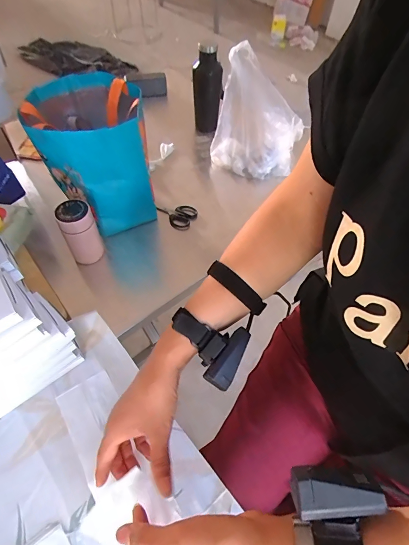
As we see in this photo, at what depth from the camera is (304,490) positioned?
261 millimetres

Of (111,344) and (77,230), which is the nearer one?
(111,344)

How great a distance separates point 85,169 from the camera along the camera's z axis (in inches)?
24.11

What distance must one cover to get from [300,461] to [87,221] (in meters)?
0.515

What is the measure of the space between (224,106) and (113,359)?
2.165 feet

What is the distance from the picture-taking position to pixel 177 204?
82.3 cm

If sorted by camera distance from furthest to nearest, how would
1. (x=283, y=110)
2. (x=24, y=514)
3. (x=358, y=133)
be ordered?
1. (x=283, y=110)
2. (x=24, y=514)
3. (x=358, y=133)

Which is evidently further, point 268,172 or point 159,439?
point 268,172

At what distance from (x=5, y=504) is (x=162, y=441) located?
0.235 m

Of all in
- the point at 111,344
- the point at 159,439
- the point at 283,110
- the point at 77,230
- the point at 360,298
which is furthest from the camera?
the point at 283,110

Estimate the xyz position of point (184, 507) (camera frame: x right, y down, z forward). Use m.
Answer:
(-0.024, 0.288, 0.402)

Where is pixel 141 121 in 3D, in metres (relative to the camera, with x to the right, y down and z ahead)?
(-0.113, -0.270, 0.588)

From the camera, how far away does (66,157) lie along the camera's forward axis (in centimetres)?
58.7

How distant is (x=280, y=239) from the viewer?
0.368 metres

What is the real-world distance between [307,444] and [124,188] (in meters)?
0.559

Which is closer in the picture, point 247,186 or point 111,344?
point 111,344

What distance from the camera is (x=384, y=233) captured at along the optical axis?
0.237 metres

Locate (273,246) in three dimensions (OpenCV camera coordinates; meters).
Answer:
(0.078, -0.030, 0.372)

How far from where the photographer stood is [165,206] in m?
0.810

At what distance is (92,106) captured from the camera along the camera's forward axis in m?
0.733

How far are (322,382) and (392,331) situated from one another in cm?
19.3

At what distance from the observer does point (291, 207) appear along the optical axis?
1.165 ft

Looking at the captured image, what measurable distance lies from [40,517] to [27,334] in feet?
0.737
